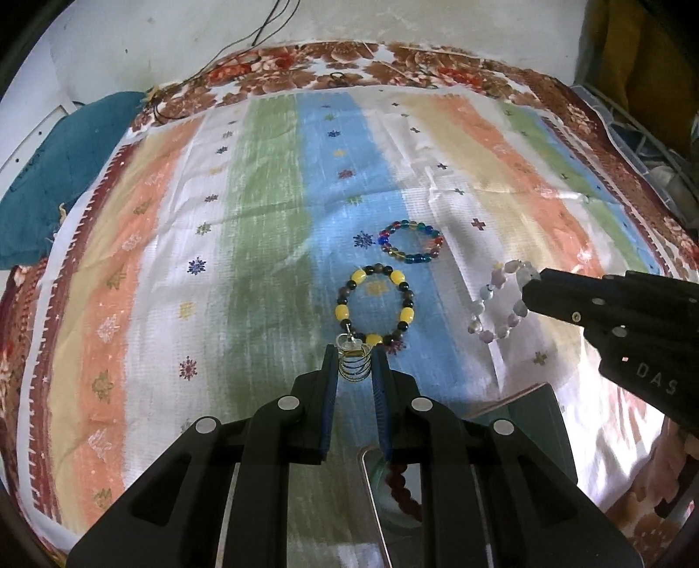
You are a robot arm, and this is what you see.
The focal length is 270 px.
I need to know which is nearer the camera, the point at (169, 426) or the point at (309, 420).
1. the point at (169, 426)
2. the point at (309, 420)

2

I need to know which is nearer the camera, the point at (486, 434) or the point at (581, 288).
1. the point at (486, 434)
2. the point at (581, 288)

1

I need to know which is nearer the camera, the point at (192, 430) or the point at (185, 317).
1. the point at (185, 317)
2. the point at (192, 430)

2

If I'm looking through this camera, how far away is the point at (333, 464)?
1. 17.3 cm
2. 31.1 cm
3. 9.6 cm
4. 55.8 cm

1

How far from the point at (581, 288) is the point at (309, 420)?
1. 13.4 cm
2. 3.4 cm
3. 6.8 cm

1

